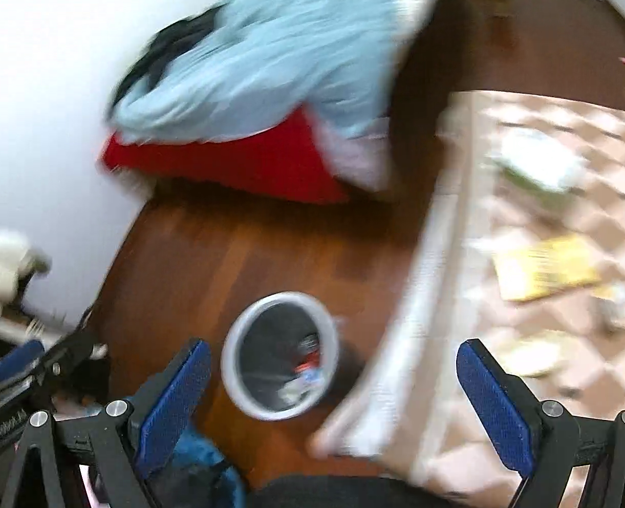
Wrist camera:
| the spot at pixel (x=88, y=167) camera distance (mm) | 1425 |
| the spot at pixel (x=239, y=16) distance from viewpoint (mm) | 934 |
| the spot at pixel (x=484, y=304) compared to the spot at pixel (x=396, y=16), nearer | spot at pixel (x=484, y=304) |
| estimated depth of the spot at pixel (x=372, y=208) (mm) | 1006 |
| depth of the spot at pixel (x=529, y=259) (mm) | 283 |
